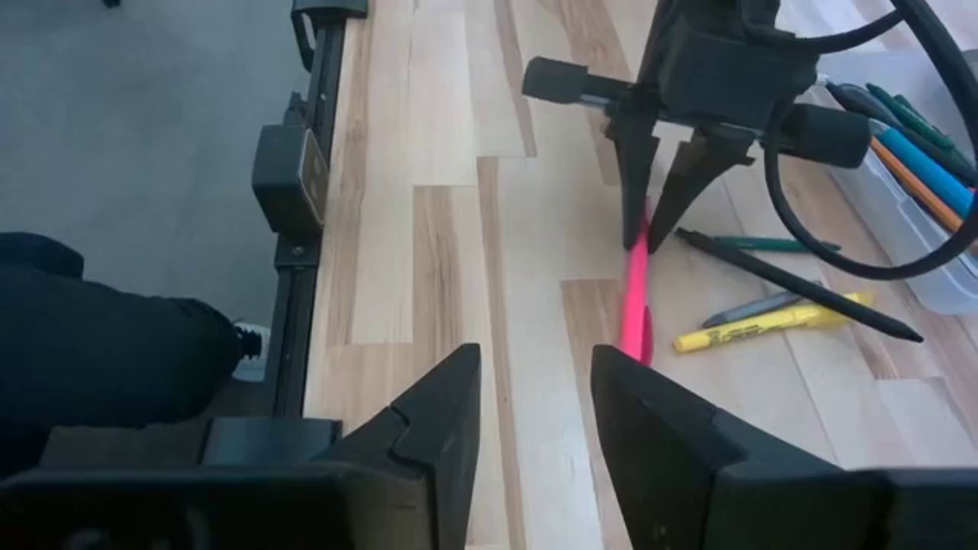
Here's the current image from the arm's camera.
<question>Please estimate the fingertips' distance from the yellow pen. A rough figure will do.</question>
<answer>253 millimeters</answer>
